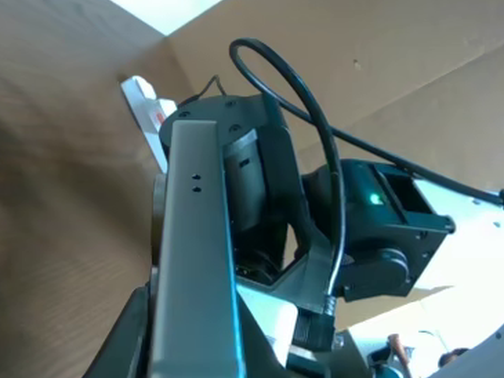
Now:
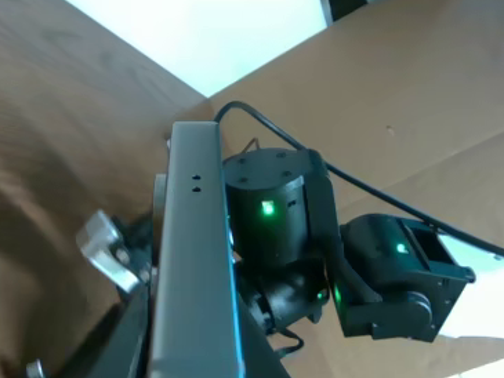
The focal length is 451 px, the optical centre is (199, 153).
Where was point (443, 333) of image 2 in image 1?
[419, 286]
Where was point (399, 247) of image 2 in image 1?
[373, 198]
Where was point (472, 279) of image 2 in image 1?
[452, 229]
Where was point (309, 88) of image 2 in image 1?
[273, 23]
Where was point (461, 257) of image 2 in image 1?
[439, 204]
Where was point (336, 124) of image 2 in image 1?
[301, 60]
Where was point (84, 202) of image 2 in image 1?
[25, 156]
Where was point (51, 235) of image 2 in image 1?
out of view
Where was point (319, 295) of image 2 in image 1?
moved
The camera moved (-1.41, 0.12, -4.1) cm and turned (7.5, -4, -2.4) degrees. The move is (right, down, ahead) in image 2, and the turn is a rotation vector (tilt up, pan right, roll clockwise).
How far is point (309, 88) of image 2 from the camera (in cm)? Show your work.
Match in image 1: (273, 23)
Lens distortion: small
With the camera's turn undone = (273, 23) rotated by (-7.5, 4, 2.4) degrees = (307, 87)
Parallax in x = 307 - 309 = -2 px, too small to triangulate
Estimated depth ~ 107.5 cm
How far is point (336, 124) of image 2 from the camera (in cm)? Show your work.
Match in image 1: (301, 60)
Lens distortion: small
With the camera's turn undone = (301, 60) rotated by (-7.5, 4, 2.4) degrees = (335, 124)
Parallax in x = 335 - 336 = -1 px, too small to triangulate
Estimated depth ~ 103.6 cm
